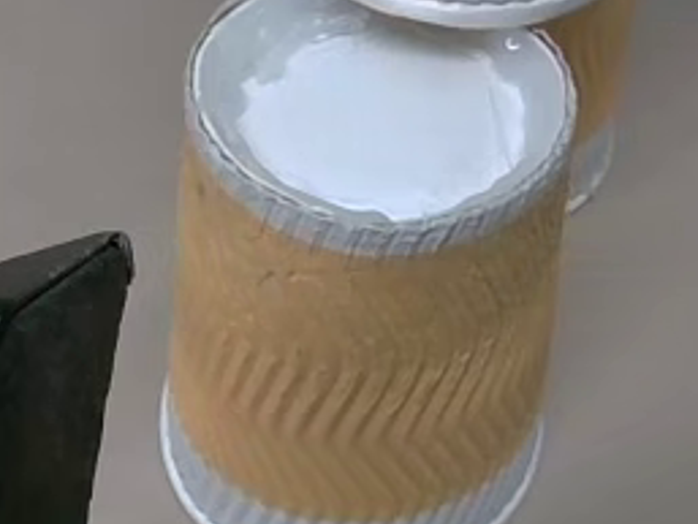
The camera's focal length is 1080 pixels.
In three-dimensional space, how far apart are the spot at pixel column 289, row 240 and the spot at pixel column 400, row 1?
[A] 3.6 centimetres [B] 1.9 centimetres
A

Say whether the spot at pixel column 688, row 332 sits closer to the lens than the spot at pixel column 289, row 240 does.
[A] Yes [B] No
B

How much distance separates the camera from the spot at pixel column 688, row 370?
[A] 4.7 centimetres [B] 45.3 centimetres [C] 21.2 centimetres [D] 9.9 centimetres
C

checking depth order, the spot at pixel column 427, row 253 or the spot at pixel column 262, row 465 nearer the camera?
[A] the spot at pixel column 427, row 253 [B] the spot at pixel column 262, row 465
A

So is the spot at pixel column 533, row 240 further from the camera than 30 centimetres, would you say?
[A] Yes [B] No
B

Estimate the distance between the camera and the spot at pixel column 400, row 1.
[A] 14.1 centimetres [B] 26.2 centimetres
A

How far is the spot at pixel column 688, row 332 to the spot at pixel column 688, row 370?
1.1 centimetres

